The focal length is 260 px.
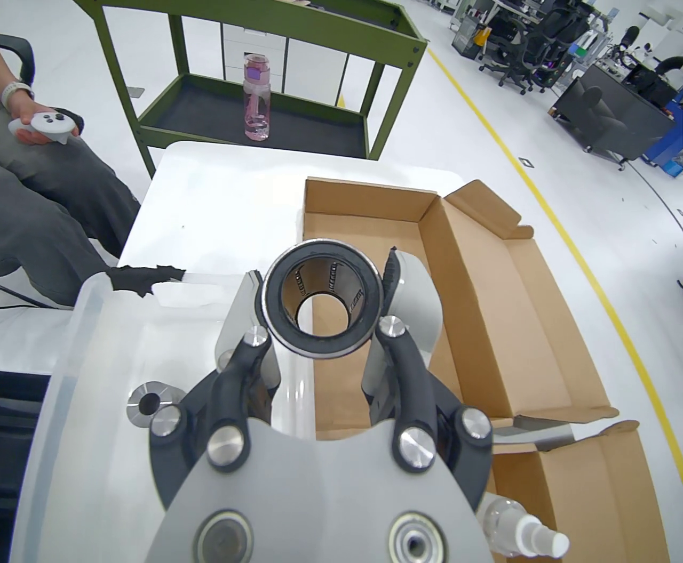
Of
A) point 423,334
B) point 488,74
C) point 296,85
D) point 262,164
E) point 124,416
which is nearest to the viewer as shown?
point 423,334

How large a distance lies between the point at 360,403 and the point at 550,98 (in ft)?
16.477

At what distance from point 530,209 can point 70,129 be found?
219.4cm

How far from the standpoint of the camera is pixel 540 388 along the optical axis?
0.306 meters

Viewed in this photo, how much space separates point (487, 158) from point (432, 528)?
235.5 cm

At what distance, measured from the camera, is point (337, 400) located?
290 millimetres

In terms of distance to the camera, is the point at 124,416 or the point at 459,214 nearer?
the point at 124,416

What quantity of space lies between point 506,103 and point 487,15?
139.7 cm

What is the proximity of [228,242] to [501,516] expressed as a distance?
1.358ft

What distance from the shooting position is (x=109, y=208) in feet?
1.856

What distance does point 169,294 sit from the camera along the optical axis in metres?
0.254

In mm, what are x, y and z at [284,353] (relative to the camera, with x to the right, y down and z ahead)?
(-57, 97, 308)

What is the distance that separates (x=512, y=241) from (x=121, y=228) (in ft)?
2.916

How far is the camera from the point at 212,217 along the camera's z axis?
392 millimetres

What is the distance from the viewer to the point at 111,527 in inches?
8.10

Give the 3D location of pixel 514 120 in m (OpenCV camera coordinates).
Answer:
(1.866, -1.555, 2.419)

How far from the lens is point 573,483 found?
24.0cm

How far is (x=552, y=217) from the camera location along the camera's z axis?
5.391 ft

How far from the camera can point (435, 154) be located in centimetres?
173.4

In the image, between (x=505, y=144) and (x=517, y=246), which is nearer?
(x=517, y=246)

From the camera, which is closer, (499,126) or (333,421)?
(333,421)

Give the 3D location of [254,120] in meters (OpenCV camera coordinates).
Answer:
(-0.232, -0.465, 0.761)

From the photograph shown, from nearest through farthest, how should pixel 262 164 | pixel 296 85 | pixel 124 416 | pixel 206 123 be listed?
1. pixel 124 416
2. pixel 262 164
3. pixel 206 123
4. pixel 296 85
